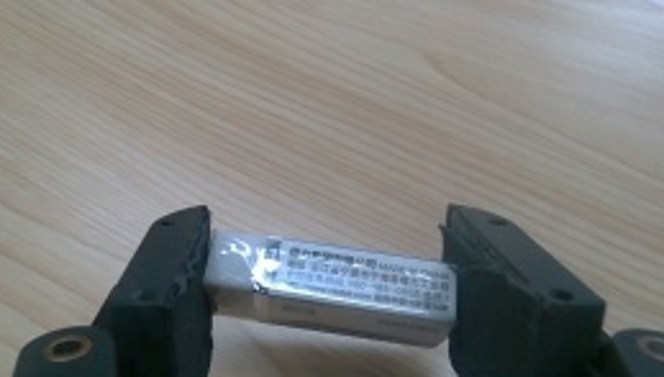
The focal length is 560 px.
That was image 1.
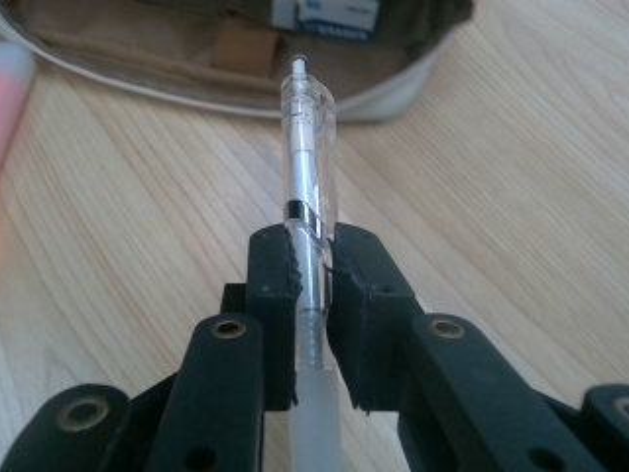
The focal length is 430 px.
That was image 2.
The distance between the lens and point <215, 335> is 0.067 meters.
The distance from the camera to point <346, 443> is 0.122 meters.
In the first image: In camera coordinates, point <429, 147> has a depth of 0.157 meters.
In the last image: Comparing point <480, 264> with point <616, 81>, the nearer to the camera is point <480, 264>.
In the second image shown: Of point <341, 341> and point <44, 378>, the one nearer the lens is point <341, 341>.
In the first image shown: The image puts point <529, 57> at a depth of 0.175 meters.
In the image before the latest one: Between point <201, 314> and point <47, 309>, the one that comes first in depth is point <201, 314>.
